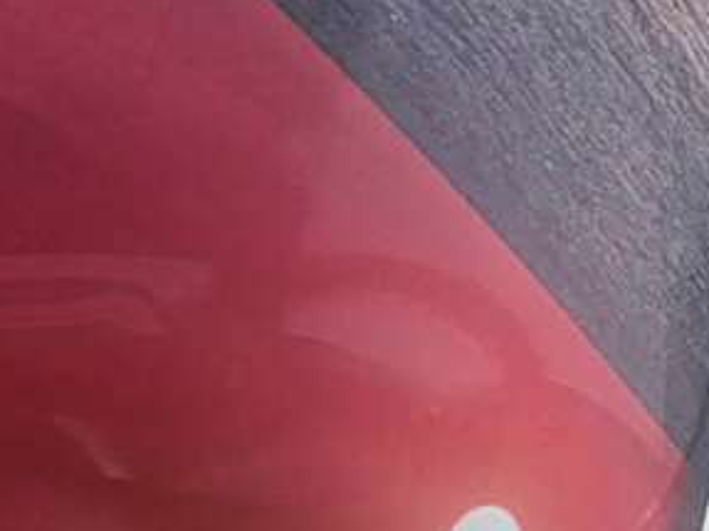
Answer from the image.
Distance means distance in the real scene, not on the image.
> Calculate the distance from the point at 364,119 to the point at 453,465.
5.6 cm.
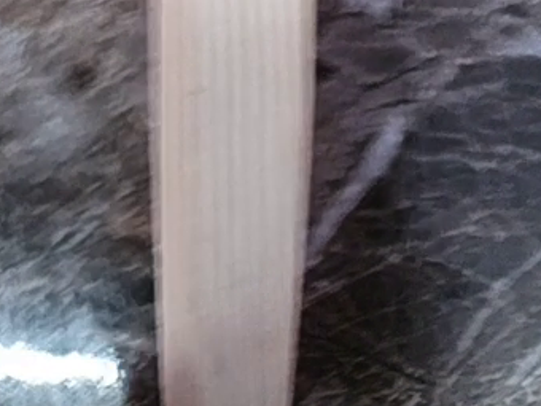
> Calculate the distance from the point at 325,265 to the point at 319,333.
1.3 cm.
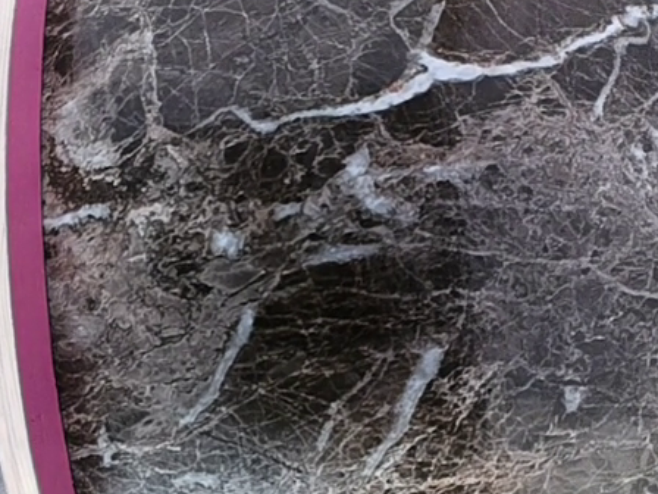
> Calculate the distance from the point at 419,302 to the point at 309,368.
3.6 cm.
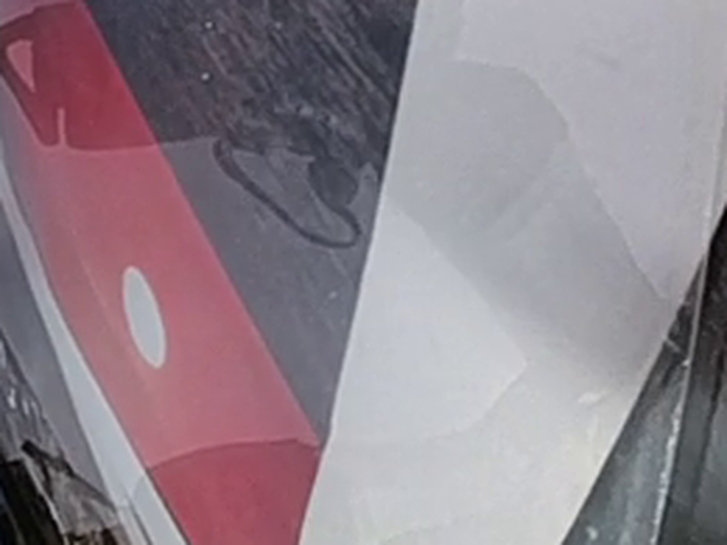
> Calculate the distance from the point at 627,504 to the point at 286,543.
10.1 cm.
